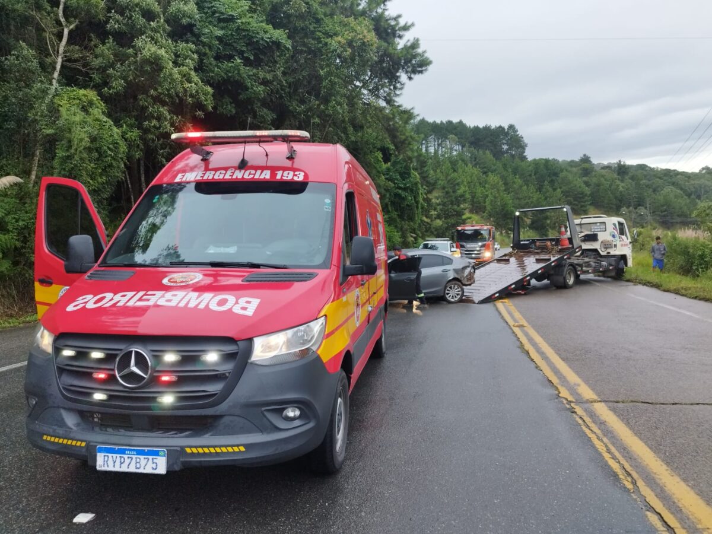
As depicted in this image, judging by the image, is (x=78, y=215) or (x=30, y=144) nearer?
(x=78, y=215)

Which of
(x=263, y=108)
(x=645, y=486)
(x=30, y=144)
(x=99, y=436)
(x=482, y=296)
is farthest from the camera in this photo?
(x=263, y=108)

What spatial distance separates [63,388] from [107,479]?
2.78 feet

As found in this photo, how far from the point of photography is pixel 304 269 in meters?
3.75

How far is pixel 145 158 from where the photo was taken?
1515 centimetres

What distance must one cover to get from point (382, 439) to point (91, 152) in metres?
10.2

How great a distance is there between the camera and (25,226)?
1090 centimetres

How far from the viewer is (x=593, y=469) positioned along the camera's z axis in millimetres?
3646

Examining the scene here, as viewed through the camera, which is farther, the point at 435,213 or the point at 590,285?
the point at 435,213

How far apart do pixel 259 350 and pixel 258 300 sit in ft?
1.13

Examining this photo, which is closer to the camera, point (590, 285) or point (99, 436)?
point (99, 436)

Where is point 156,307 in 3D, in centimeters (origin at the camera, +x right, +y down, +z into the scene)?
(-118, 24, 306)

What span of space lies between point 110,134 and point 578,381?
10.8 metres

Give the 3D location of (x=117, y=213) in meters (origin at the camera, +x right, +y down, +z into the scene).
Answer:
(-7.27, -1.64, 15.68)

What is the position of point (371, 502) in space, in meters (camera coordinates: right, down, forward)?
(0.10, 1.47, 3.20)

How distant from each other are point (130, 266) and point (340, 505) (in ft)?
7.67

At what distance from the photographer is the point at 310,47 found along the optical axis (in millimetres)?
18359

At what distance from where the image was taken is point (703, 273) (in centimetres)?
1827

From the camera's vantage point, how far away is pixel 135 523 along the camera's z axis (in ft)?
9.61

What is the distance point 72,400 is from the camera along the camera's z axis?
117 inches

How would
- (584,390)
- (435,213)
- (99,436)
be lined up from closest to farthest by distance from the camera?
(99,436), (584,390), (435,213)

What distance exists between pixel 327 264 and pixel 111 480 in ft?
6.76

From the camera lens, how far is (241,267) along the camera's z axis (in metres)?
3.75
